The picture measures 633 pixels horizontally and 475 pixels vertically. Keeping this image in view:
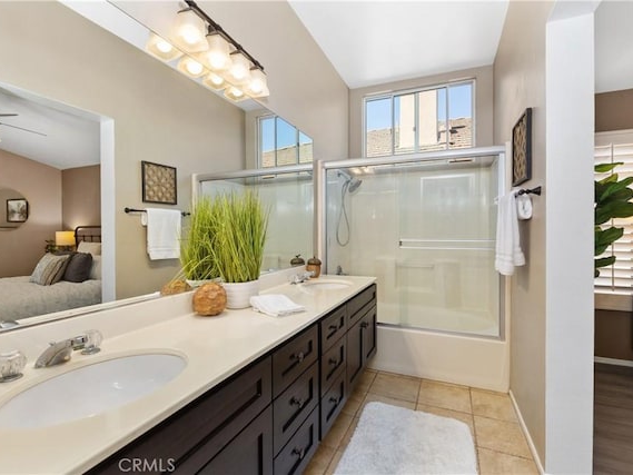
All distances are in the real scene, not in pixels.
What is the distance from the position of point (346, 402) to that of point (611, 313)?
2644 mm

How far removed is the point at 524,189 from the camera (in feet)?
5.87

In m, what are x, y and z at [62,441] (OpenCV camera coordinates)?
(-0.46, 0.37, 0.55)

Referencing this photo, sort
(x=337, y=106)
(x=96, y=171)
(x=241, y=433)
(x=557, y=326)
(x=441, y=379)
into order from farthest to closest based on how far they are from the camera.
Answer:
1. (x=337, y=106)
2. (x=441, y=379)
3. (x=557, y=326)
4. (x=96, y=171)
5. (x=241, y=433)

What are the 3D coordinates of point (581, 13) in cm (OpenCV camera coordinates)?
(119, -101, 138)

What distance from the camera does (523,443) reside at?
5.78 feet

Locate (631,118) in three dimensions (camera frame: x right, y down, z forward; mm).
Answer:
(2842, -1073, 2772)

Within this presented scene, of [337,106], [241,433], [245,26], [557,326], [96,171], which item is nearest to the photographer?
[241,433]

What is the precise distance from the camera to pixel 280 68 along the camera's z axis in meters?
2.30

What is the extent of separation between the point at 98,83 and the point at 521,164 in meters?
2.21

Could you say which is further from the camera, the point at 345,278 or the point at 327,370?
the point at 345,278

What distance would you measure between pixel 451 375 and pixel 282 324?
1.87 m

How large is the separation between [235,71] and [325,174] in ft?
4.53

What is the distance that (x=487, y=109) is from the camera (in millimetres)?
3202

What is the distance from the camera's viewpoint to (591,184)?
55.0 inches

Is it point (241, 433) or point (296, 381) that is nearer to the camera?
point (241, 433)

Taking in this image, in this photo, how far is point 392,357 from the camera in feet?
8.77

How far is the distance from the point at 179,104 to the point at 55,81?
0.51 meters

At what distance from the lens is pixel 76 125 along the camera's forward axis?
3.38ft

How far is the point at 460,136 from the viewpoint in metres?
3.36

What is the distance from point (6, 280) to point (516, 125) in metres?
2.64

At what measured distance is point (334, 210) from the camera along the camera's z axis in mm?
3123

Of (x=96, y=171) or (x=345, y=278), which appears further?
(x=345, y=278)
